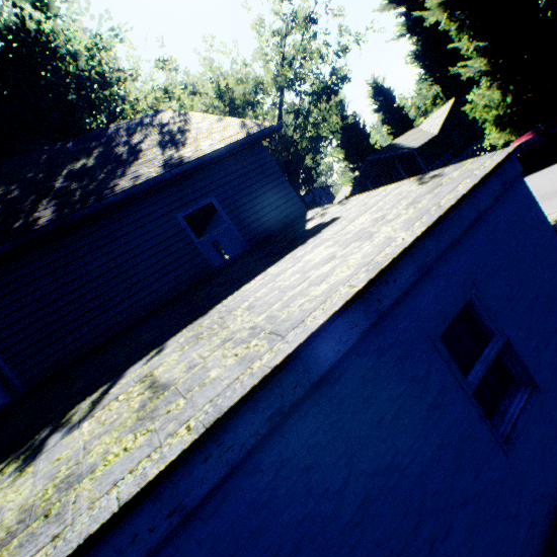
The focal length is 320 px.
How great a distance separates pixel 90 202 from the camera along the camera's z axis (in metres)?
6.75

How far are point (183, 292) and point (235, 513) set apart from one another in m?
5.46

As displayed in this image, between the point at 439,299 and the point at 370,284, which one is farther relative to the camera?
the point at 439,299

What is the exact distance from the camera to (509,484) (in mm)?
3348

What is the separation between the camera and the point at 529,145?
1536 cm

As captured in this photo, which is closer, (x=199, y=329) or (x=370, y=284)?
(x=370, y=284)

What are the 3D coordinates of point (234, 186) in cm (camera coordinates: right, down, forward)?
(-110, -235, 819)

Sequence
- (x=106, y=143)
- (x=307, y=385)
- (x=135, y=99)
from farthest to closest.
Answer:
(x=135, y=99), (x=106, y=143), (x=307, y=385)

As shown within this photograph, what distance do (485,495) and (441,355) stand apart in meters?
1.40

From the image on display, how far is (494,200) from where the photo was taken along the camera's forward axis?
412 centimetres

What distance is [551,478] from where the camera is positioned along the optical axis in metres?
3.61

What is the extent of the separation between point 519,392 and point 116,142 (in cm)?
1171

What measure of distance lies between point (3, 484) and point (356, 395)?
10.5 ft

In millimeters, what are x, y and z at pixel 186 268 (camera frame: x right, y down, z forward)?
(-2046, -237, 7418)

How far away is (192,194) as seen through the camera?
7.75 metres

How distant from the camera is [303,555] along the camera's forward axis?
245cm

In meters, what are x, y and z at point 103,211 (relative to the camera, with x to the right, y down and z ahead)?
(-3.53, -1.39, 6.72)

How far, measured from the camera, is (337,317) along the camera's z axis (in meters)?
2.81

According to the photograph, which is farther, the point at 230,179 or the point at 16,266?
the point at 230,179

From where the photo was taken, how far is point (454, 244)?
144 inches

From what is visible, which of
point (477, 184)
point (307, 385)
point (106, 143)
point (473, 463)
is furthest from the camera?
point (106, 143)

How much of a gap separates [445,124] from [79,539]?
1657 inches

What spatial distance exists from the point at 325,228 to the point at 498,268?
9.13 ft
